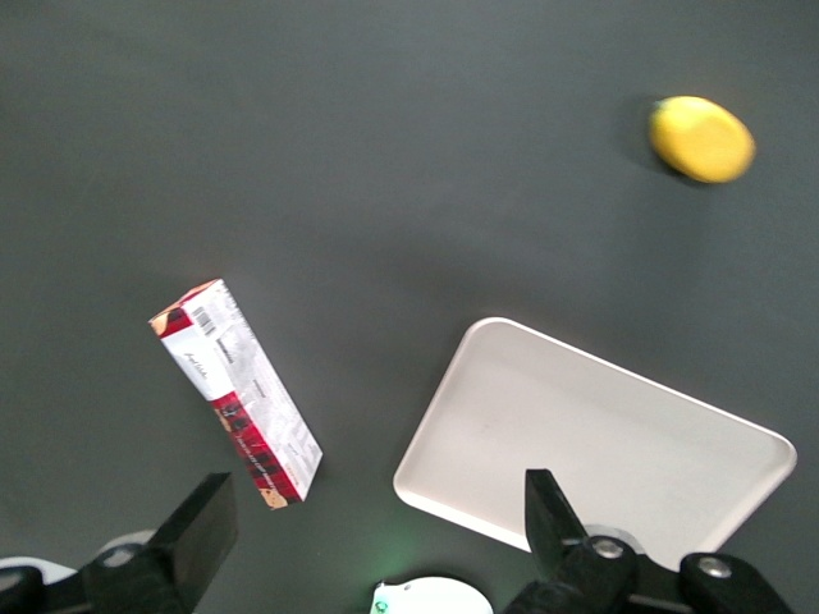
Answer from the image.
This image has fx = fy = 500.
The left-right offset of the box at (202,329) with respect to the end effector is 18 centimeters to the left.
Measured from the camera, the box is 46 centimeters away.
